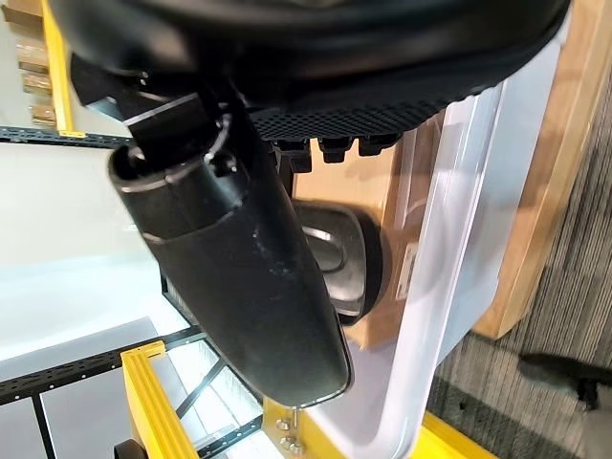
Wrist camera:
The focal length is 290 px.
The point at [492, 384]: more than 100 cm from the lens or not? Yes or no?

No.

